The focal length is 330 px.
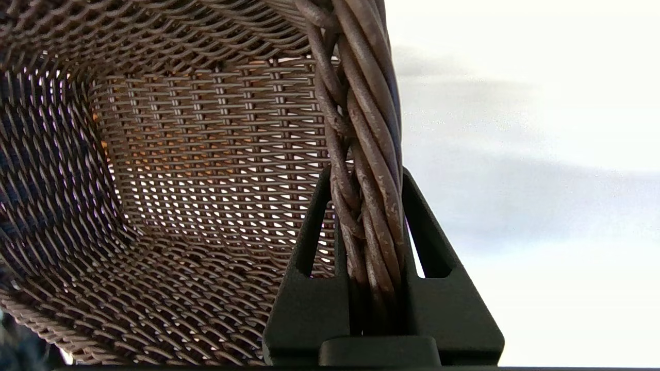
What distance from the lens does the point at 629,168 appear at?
26.5 cm

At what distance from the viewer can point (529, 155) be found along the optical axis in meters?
0.299

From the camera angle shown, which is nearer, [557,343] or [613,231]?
[613,231]

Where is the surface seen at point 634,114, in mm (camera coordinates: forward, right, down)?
(254, 233, -56)

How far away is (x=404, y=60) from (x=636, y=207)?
0.770ft

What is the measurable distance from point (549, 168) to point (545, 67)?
0.087m

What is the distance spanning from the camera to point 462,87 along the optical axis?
311mm

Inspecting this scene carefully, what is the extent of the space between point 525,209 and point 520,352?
163 mm

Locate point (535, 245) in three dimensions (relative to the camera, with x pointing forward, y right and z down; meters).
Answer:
(0.318, 0.196, 0.056)

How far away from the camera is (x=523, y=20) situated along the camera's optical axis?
0.273 meters

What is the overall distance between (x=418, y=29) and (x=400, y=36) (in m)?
0.018

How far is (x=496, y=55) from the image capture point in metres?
0.290

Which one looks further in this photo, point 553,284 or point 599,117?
point 553,284

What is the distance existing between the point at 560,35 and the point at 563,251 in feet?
0.617

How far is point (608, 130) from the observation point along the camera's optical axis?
26.4 cm

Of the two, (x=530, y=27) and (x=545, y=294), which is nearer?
(x=530, y=27)

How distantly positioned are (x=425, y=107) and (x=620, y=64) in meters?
0.151

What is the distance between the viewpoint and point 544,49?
27.1cm

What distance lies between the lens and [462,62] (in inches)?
12.02

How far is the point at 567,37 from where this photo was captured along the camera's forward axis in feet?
0.859

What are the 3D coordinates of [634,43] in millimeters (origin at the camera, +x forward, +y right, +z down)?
(244, 223, -106)
